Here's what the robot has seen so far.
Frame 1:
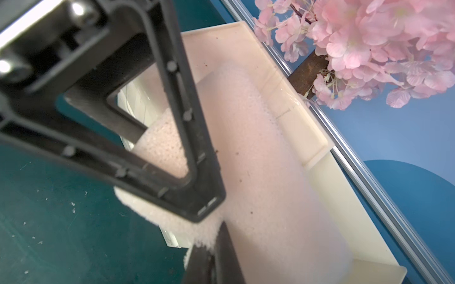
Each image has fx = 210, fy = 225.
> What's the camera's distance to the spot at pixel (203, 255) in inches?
3.1in.
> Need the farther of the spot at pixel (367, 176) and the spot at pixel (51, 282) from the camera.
The spot at pixel (367, 176).
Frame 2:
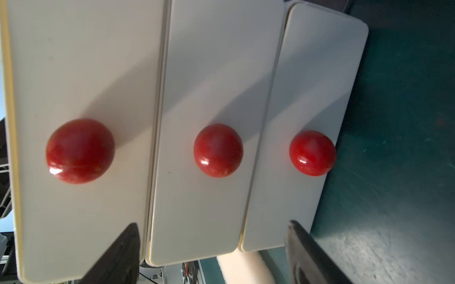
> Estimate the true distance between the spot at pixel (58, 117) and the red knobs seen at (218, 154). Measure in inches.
3.5in.
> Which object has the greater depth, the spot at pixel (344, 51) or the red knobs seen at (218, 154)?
The spot at pixel (344, 51).
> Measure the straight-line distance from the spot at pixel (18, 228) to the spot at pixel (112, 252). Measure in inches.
3.8in.
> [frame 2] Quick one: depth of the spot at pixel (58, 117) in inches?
4.1in.
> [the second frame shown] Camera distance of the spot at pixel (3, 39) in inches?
3.3in.
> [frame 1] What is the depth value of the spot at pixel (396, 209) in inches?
20.7in.
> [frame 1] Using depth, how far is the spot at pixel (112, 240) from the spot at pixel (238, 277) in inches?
13.2in.
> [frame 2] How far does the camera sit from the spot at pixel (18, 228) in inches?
4.6in.
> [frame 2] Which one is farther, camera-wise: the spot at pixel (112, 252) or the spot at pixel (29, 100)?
The spot at pixel (29, 100).
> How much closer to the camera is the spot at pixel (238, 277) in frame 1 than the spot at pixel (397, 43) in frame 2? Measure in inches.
3.1in.
